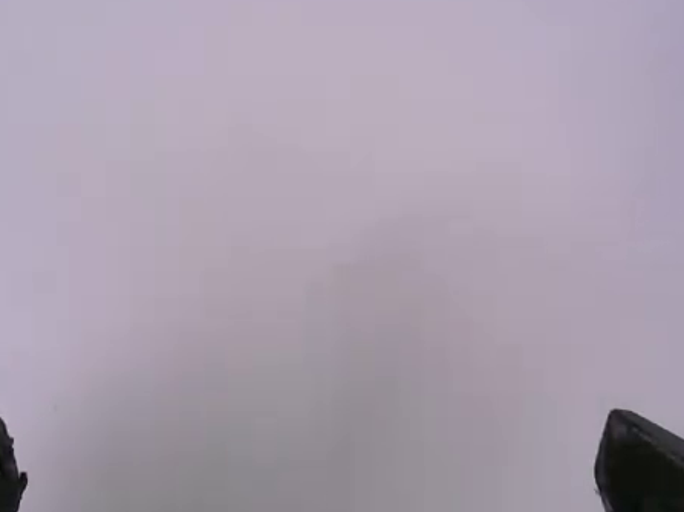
Could you check if point [580, 260] is closer to the camera than 10 cm? True or false?
False.

Give an estimate of the distance between point [542, 124] and point [536, 112]. Use cm. Number only.
0.5

Tell me if point [611, 366] is nearer to the camera than 54 cm. True or false?
True.

